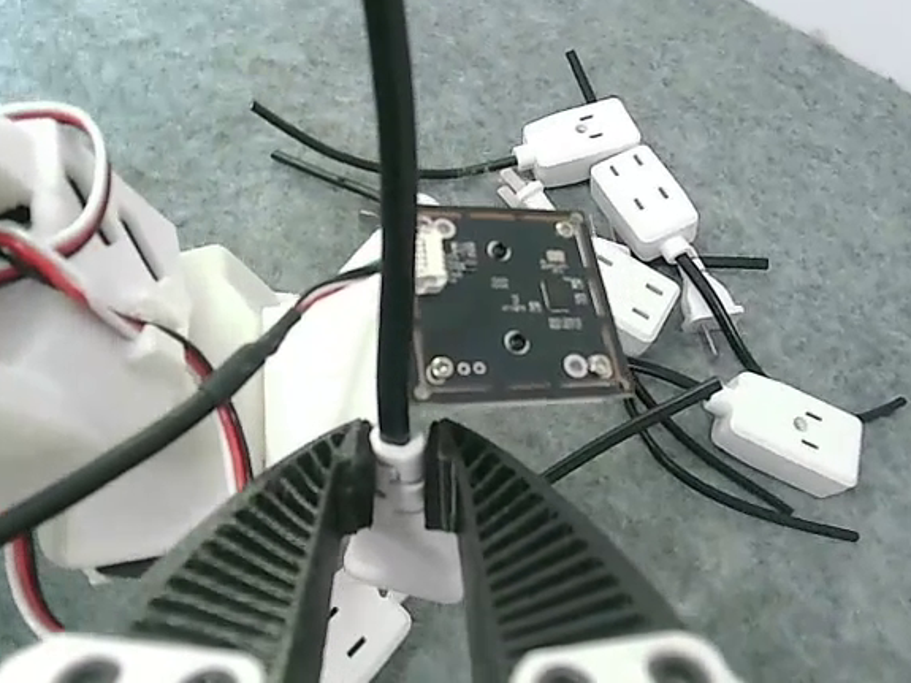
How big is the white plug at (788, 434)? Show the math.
True size ≈ 5.6 cm
Endpoints: (710, 399), (858, 466)
Apparent size = √((858 − 710)² + (466 − 399)²) = 162 px
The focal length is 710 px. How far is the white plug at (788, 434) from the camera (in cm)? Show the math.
Distance = focal length × true size / apparent size = 710 × 5.6 / 162 = 24.5 cm
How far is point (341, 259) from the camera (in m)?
0.294
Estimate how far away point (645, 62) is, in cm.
37.2
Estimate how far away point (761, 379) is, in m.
0.263
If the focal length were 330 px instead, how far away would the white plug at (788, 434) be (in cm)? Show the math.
Distance = focal length × true size / apparent size = 330 × 5.6 / 162 = 11.4 cm
